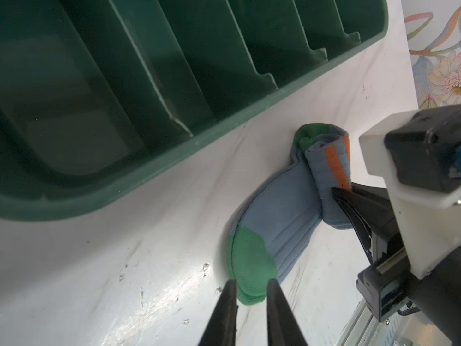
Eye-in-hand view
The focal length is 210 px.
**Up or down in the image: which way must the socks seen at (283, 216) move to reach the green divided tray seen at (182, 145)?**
up

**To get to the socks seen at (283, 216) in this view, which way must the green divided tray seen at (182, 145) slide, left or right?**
right

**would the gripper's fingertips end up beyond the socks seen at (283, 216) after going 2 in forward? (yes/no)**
no

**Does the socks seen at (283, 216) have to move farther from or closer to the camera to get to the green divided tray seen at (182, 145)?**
closer

